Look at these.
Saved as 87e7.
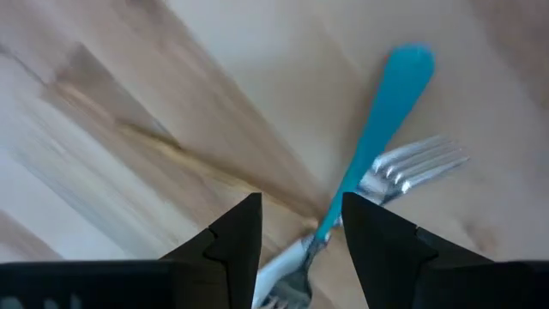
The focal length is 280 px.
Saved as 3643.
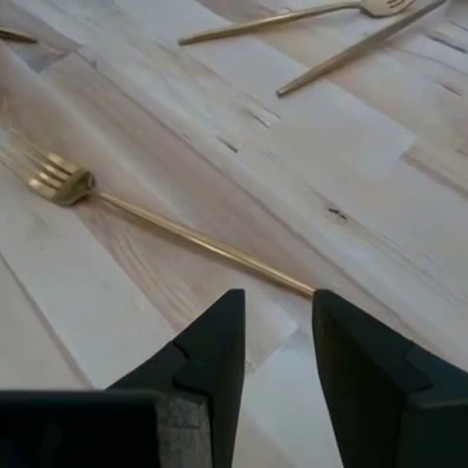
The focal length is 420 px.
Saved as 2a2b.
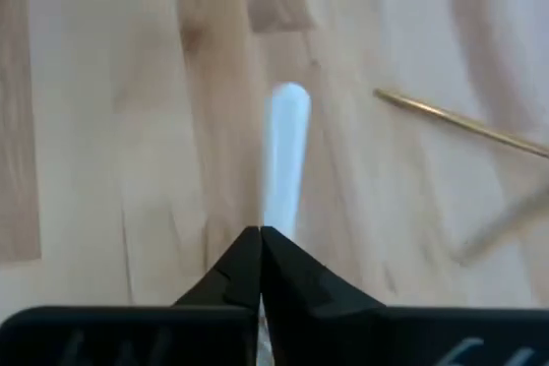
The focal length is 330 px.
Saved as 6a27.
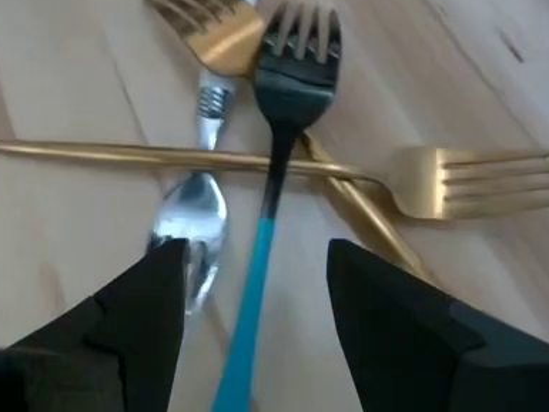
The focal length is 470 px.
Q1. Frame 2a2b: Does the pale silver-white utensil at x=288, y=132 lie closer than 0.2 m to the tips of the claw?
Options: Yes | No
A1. Yes

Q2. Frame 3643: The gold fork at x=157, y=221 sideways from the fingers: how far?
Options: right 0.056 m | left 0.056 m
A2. left 0.056 m

